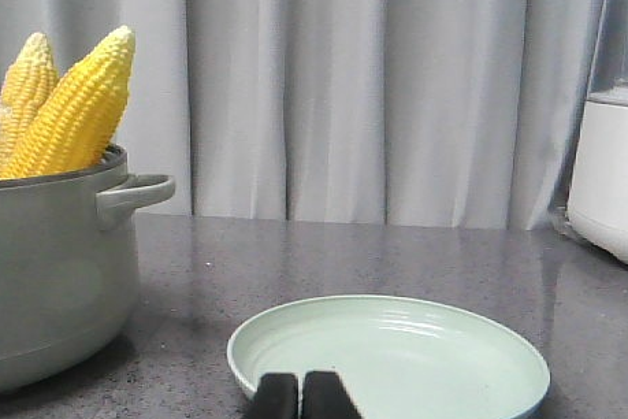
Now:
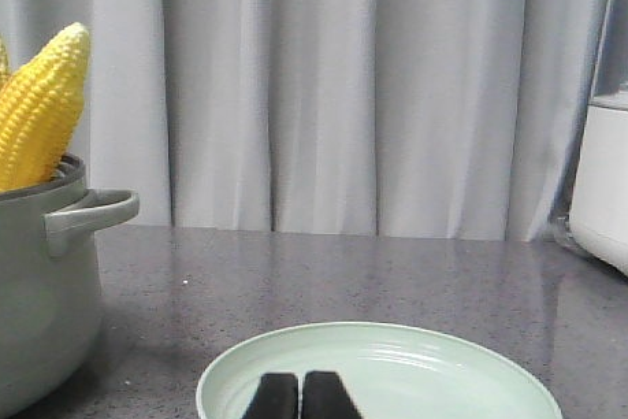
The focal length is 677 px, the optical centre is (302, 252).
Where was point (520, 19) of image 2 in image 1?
[521, 20]
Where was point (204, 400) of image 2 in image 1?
[234, 357]
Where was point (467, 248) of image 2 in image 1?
[470, 236]
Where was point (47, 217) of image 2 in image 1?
[97, 195]
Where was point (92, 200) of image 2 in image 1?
[133, 182]
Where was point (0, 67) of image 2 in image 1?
[47, 65]
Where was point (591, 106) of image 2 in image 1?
[588, 101]
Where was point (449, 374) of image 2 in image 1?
[450, 340]
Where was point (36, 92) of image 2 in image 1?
[89, 86]
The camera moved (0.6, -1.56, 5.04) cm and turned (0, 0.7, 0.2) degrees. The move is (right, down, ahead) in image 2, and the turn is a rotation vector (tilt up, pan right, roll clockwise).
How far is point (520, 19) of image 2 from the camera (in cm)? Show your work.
Same point in image 1: (521, 20)
Lens distortion: small
Corrected for the turn = (521, 20) rotated by (0, -0.7, -0.2) degrees = (511, 20)
Disparity in x = 511 − 520 = -9 px, too small to triangulate
Depth by eye ≈ 74.8 cm
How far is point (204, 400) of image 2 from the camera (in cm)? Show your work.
Same point in image 1: (234, 357)
Lens distortion: small
Corrected for the turn = (234, 357) rotated by (0, -0.7, -0.2) degrees = (226, 357)
Disparity in y = 357 − 400 = -43 px
Pixels from centre = 357 − 252 = 105 px
Depth = (focal length × move down − pixels from centre × move ahead) / disparity = (677 × (-1.56) − 105 × 5.04) / (-43) = (-1056.12 − 529.2) / (-43) = -1585.32 / (-43) = 36.9 cm
